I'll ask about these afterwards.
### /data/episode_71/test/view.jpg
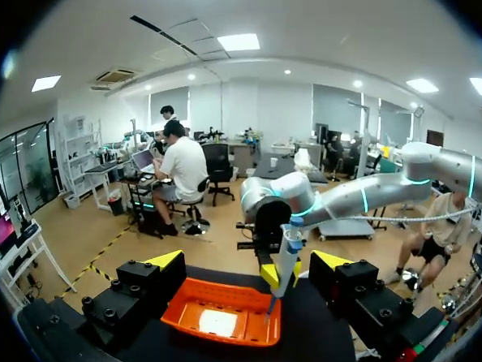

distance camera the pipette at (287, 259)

0.21 meters.

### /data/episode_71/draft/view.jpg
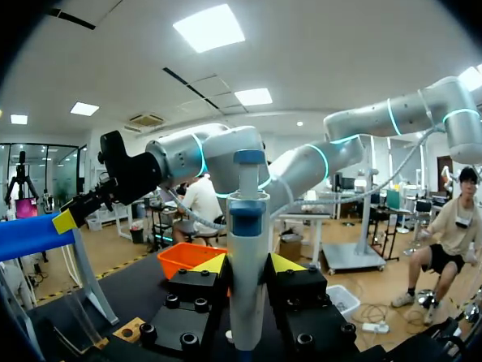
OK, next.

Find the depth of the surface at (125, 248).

2.20 meters.

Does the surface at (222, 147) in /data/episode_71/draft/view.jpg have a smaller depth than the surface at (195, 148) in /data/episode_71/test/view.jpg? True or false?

True.

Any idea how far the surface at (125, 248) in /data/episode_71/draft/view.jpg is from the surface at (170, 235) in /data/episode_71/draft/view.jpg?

0.86 meters.

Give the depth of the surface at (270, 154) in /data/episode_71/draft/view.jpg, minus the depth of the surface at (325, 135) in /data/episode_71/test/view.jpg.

0.87 meters.

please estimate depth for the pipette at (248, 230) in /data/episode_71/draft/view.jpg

0.09 meters.

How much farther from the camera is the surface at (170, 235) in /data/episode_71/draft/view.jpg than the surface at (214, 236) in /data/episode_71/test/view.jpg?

0.54 meters.

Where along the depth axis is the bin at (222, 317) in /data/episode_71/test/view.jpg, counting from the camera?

0.37 meters.

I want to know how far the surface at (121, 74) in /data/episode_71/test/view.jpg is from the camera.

2.38 meters.

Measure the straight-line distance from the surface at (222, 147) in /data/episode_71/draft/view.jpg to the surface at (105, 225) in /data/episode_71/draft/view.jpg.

4.70 meters.

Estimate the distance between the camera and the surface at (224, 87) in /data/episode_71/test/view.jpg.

4.56 meters.

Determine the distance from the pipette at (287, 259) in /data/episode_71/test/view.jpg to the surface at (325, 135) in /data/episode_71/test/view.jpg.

4.89 meters.

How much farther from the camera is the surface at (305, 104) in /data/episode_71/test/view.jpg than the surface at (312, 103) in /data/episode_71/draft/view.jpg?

1.30 meters.

